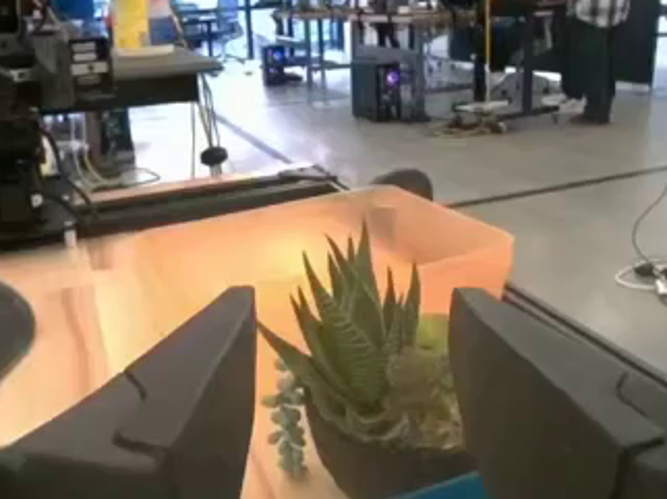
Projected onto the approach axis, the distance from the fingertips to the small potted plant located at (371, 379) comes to 6 inches.
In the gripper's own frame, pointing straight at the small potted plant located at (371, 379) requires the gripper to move down.
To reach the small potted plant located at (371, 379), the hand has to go right.
